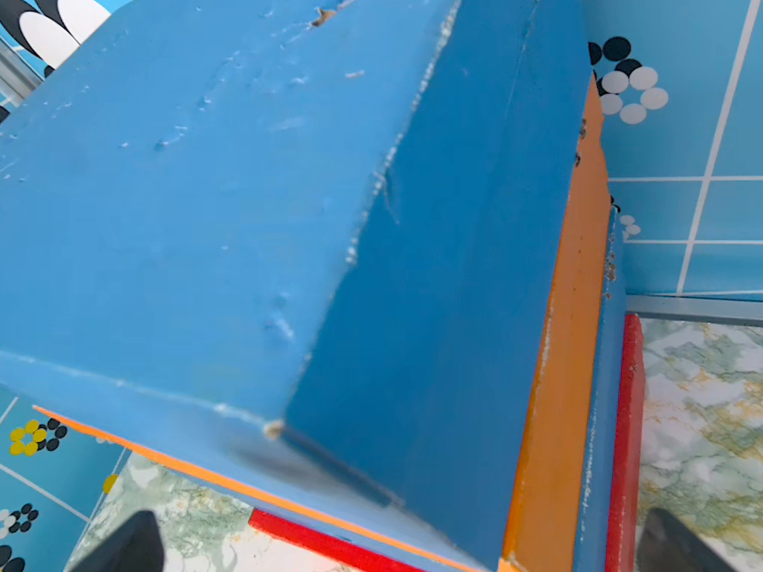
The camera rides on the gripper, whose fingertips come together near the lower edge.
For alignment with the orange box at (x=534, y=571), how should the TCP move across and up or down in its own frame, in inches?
Right 2.3 in / down 4.2 in.
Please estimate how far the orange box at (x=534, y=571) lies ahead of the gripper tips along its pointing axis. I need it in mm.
Around 63 mm.
